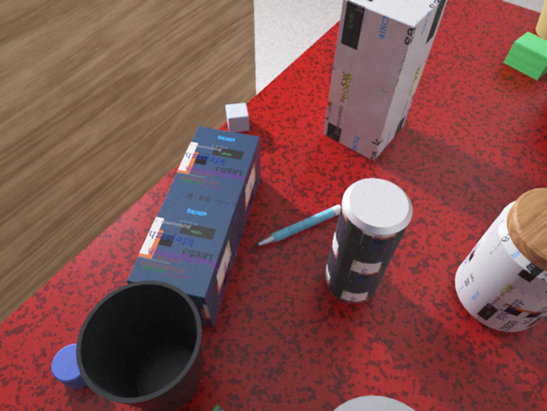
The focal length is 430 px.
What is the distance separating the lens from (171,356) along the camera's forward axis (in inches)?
15.17

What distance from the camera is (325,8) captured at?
2.435 metres

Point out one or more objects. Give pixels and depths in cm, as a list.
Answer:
- cup (142, 346): 37.5 cm
- box (203, 219): 39.3 cm
- can (366, 238): 32.3 cm
- pen (301, 225): 46.2 cm

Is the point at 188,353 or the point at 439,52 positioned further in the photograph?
the point at 439,52

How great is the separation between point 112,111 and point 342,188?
1.900 feet

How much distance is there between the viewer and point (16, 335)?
0.399 metres

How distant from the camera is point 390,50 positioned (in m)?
0.413

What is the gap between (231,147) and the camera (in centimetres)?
44.6

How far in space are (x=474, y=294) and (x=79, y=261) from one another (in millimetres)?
388

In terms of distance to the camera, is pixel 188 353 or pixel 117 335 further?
pixel 188 353

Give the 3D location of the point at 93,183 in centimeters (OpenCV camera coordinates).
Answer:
(-39.0, -4.7, 93.2)

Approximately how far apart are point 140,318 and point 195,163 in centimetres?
16.0

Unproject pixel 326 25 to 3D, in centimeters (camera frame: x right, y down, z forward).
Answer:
(28.8, -97.4, 233.6)

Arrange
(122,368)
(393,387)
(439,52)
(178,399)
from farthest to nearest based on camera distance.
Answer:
(439,52)
(393,387)
(122,368)
(178,399)

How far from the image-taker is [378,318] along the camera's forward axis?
1.353 ft

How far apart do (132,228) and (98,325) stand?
0.169 m

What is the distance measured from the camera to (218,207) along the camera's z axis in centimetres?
40.2

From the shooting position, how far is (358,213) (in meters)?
0.320
